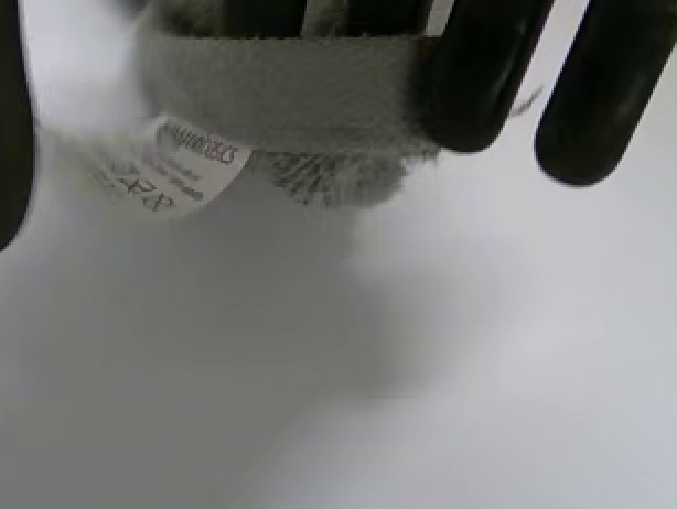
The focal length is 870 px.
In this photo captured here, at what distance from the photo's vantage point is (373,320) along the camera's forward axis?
0.20 meters

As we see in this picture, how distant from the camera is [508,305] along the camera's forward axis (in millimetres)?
243

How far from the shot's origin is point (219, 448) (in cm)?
15.8

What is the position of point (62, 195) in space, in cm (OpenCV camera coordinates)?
(-5.4, -1.2, 16.6)

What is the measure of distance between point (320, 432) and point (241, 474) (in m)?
0.02

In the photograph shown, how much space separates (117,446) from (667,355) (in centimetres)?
19.9

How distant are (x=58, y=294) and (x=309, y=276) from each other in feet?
0.20

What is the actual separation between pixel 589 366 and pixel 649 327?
0.167 feet

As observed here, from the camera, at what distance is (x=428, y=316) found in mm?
219

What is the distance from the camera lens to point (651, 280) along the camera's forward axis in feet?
1.03

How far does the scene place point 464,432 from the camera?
202mm

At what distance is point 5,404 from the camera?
138 millimetres

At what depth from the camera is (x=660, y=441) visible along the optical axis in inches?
9.83

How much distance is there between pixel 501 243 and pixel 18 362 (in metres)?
0.16

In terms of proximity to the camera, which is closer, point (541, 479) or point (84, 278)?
point (84, 278)

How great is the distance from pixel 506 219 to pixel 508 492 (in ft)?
0.32

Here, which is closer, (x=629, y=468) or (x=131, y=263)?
(x=131, y=263)

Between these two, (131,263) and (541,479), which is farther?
(541,479)

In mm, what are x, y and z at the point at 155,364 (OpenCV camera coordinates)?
(-34, 20, 159)

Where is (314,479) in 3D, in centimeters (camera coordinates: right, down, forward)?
(-0.5, 4.3, 16.8)

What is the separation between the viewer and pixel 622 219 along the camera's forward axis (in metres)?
0.33
